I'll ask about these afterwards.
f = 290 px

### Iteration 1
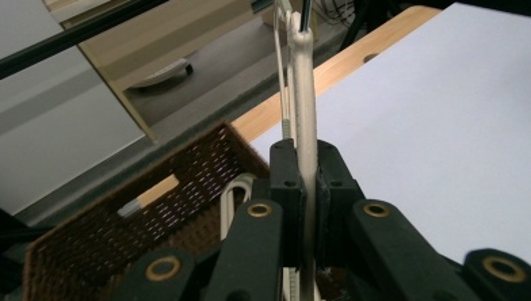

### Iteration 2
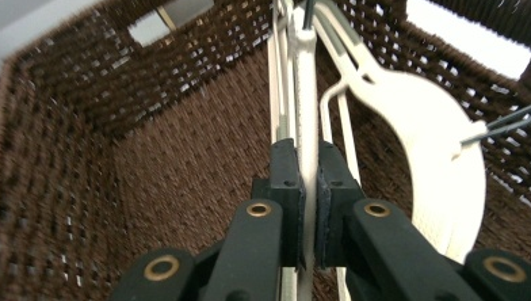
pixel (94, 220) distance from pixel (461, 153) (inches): 9.0
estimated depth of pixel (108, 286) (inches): 7.7
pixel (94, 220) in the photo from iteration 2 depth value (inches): 8.4
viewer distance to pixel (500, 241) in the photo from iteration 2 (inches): 6.9
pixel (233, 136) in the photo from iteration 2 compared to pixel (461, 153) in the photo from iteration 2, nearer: pixel (461, 153) in the photo from iteration 2
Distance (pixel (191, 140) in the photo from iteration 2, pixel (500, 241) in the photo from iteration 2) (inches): 9.8
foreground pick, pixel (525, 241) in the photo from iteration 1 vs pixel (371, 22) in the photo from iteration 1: pixel (525, 241) in the photo from iteration 1
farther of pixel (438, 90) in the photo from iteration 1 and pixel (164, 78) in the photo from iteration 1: pixel (164, 78) in the photo from iteration 1
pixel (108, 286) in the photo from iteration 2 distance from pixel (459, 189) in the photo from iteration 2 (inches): 8.2
